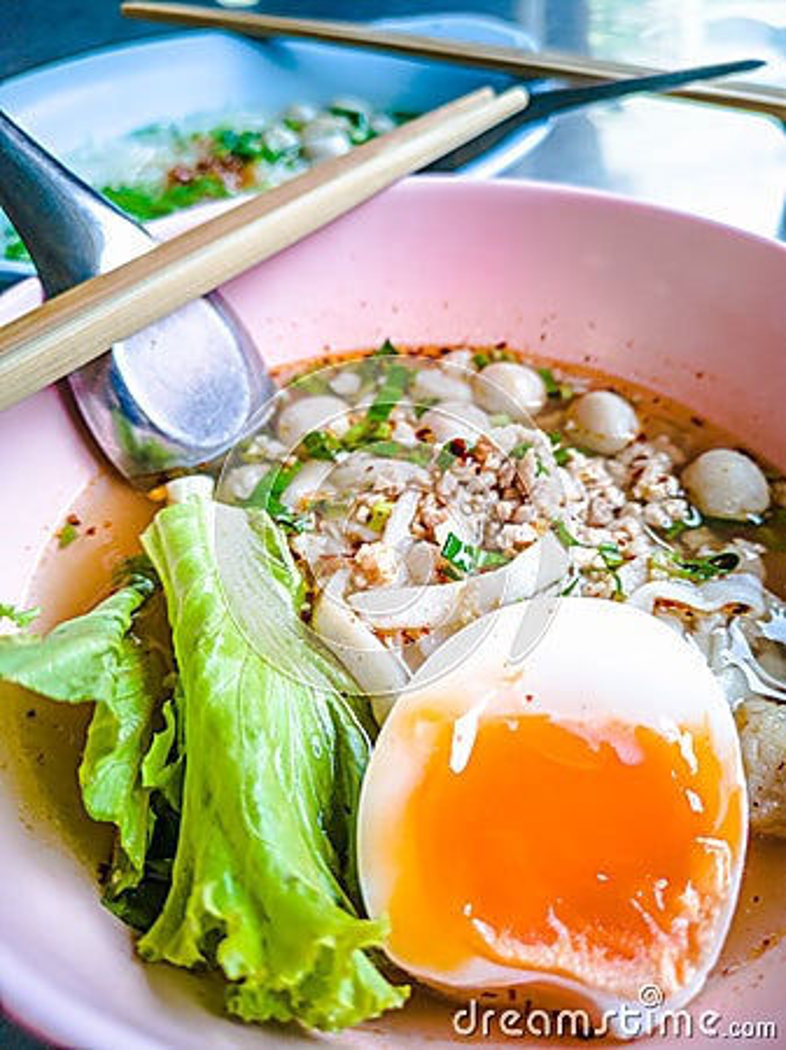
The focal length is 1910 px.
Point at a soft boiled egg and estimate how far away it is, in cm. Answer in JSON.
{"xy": [556, 813], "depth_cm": 25.2}
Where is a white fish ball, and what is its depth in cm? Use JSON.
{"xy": [726, 484], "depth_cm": 32.7}
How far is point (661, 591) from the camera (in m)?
0.30
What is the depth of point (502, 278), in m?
0.36
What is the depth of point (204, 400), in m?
0.34
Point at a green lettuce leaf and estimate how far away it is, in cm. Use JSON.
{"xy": [262, 787], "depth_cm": 25.4}
